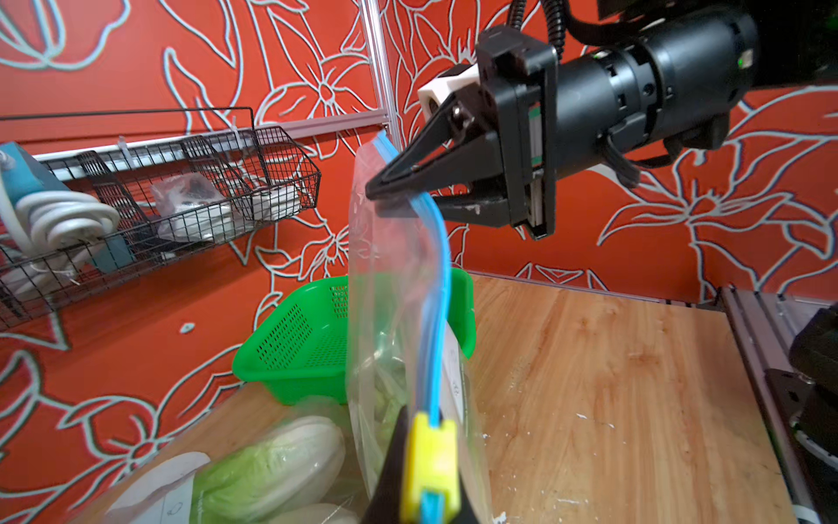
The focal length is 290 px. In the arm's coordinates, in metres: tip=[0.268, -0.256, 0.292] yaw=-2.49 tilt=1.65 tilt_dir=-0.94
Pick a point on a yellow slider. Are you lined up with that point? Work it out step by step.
Yellow slider: pixel (431, 457)
Where the gripper would land if it went straight down: (424, 419)
Offset right in the picture ≈ 0.004 m
Offset up in the picture ≈ -0.022 m
Picture right, in the arm's axes = (cos(yaw), sin(yaw)) = (cos(-2.49), sin(-2.49)) = (-0.795, -0.606)
Picture up, in the arm's axes = (-sin(yaw), cos(yaw)) = (0.606, -0.795)
Move = offset right * picture right + offset up * picture up = 0.004 * (-0.795, -0.606) + (-0.022) * (0.606, -0.795) = (-0.017, 0.015) m
New position = tip + move = (0.268, -0.256) + (-0.017, 0.015) = (0.251, -0.241) m
Length of the move = sqrt((-0.017)^2 + 0.015^2) = 0.023 m
Lined up (within 0.02 m)? 0.023 >= 0.02, so no
